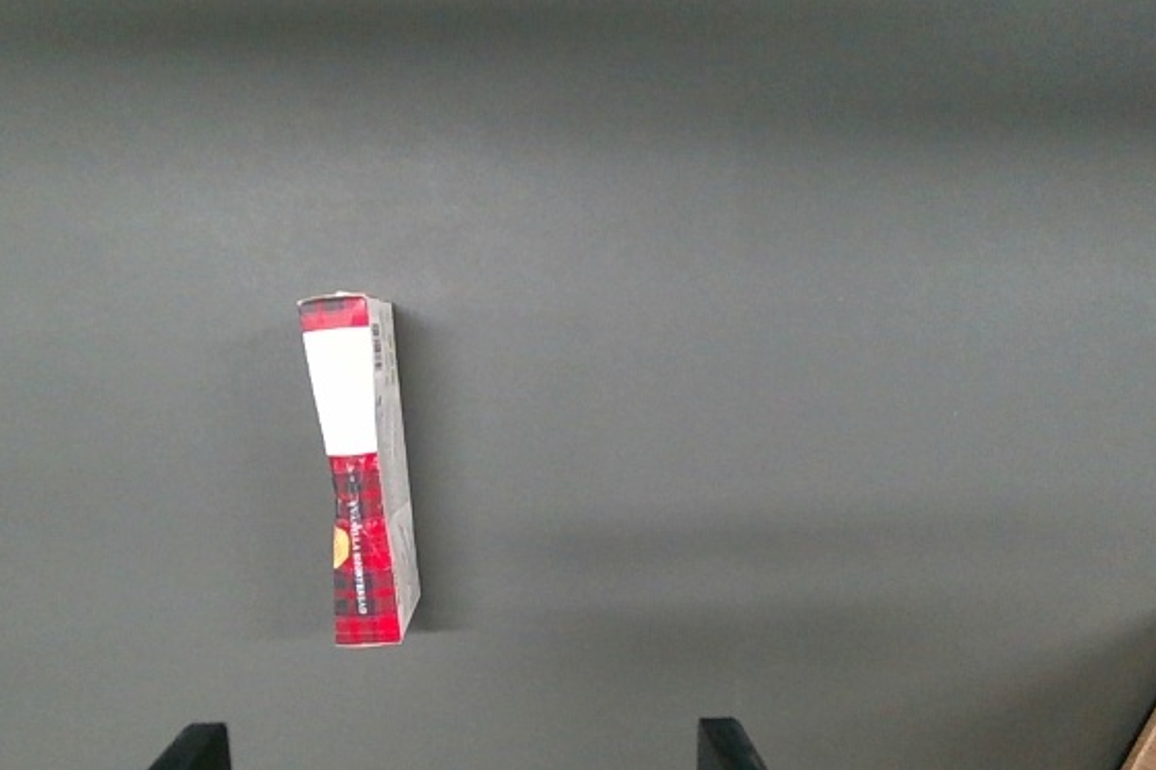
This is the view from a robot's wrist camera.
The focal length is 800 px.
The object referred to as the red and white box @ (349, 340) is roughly 211 mm long.
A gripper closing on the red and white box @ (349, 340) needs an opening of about 48 mm.
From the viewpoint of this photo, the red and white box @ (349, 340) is 437 mm away.
